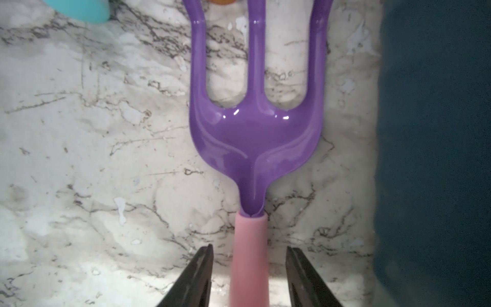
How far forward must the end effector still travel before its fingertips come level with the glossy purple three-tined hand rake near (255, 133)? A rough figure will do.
approx. 2 cm
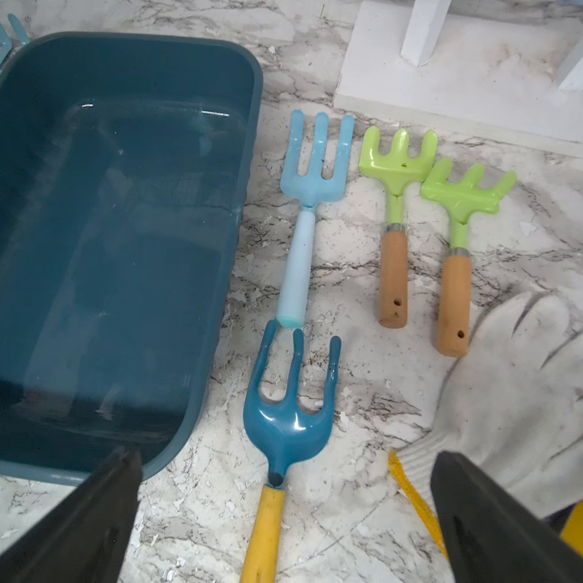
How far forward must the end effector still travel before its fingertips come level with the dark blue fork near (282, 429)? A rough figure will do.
approx. 12 cm
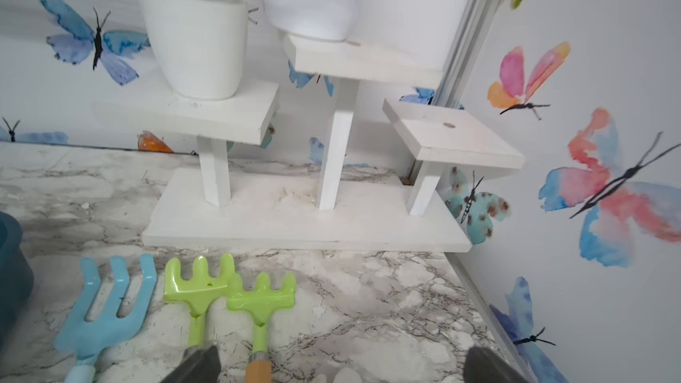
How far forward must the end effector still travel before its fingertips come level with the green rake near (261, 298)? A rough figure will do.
approx. 16 cm
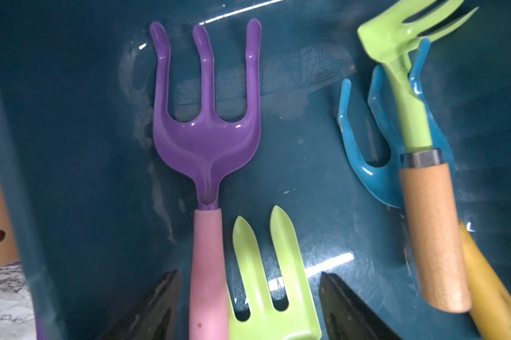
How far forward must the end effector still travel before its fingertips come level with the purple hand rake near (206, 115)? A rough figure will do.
approx. 7 cm
